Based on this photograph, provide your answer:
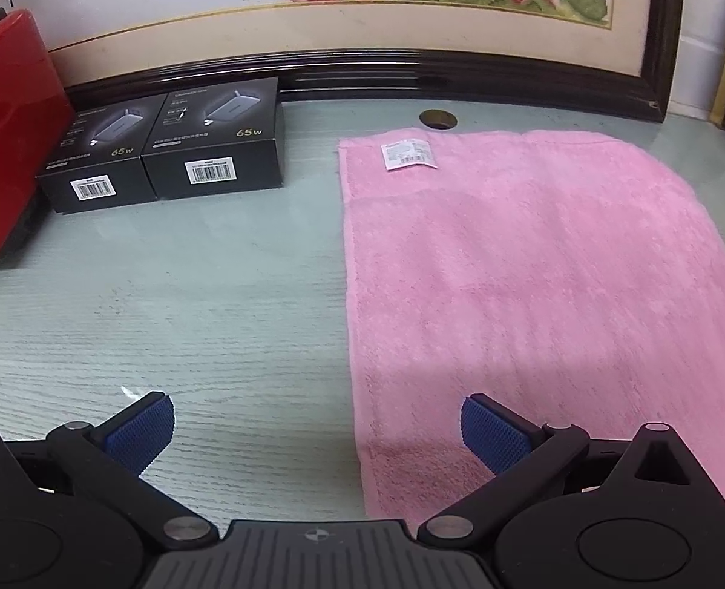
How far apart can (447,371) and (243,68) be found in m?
0.339

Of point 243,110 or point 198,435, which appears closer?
point 198,435

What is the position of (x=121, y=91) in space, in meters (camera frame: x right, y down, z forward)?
(-0.246, -0.212, 0.387)

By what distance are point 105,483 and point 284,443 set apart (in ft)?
0.548

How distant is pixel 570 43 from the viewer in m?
0.379

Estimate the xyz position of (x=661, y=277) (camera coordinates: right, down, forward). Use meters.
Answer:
(0.222, -0.012, 0.282)

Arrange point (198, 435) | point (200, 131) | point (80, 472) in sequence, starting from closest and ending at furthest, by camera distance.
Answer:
point (80, 472) → point (198, 435) → point (200, 131)

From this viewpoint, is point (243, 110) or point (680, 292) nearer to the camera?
point (680, 292)

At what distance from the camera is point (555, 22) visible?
365mm

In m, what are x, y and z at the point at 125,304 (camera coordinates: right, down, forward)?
(-0.161, 0.007, 0.279)

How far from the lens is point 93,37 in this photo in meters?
0.353

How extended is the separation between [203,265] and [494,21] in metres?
0.352

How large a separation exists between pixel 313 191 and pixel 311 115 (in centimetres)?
11.2

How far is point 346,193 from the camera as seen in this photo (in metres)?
0.327

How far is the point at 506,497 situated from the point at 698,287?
12.26 inches

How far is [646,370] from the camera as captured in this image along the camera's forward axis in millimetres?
239

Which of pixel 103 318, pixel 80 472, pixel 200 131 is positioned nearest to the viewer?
pixel 80 472

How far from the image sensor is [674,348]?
248mm

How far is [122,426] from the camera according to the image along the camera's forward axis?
0.099m

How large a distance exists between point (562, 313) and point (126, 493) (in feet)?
0.845

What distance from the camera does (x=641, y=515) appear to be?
0.059m

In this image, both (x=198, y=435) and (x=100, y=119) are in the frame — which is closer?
(x=198, y=435)

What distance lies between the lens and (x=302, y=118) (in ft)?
1.325
